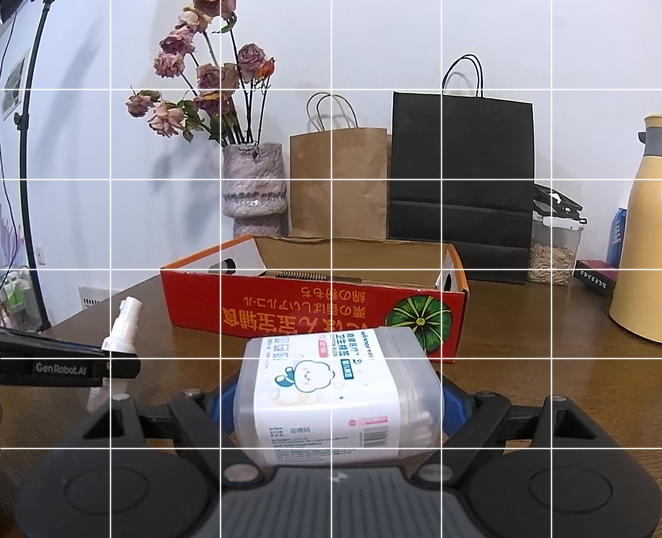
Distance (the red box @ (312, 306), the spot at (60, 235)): 1345 mm
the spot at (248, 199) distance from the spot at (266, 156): 90 mm
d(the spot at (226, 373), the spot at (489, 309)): 337 mm
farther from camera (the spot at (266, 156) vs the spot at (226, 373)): The spot at (266, 156)
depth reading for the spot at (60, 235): 1031 mm
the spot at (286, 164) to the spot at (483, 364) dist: 588 mm
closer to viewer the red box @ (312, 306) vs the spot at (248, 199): The red box @ (312, 306)
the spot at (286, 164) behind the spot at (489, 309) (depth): 298 mm
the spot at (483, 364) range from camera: 277 mm
